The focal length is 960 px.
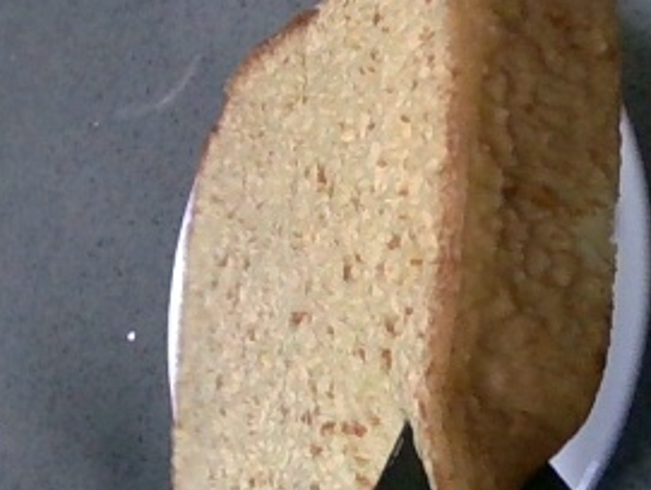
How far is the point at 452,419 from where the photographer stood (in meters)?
0.079

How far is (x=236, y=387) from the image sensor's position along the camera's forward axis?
0.579 ft

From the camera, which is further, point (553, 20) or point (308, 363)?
point (308, 363)

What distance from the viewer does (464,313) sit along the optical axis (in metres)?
0.080

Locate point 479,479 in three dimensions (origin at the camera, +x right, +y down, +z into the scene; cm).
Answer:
(1.3, 1.9, 7.9)

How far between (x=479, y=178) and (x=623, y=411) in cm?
18.0

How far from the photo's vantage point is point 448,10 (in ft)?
0.287

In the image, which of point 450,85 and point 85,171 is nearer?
point 450,85

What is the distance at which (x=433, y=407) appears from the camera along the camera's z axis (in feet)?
0.262

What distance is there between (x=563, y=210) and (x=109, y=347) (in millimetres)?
454

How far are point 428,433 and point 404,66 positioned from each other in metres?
0.040

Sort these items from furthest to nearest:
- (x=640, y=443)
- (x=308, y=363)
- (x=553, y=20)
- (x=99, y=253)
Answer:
1. (x=99, y=253)
2. (x=640, y=443)
3. (x=308, y=363)
4. (x=553, y=20)

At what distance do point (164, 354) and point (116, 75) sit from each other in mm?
179

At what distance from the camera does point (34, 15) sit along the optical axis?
670 mm

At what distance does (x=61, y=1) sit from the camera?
63.6 cm

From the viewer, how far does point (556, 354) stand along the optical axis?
0.081m

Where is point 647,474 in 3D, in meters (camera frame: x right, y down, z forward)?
(0.090, 0.064, 0.264)

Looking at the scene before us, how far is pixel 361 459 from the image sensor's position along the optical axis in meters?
0.114

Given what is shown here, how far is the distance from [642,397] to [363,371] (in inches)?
7.02

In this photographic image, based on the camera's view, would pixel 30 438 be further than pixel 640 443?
Yes

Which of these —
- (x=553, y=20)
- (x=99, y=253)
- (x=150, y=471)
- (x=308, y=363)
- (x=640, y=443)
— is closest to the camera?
(x=553, y=20)

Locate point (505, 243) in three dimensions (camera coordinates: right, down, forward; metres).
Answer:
(0.015, 0.000, 0.081)

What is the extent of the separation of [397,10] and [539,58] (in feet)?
0.087
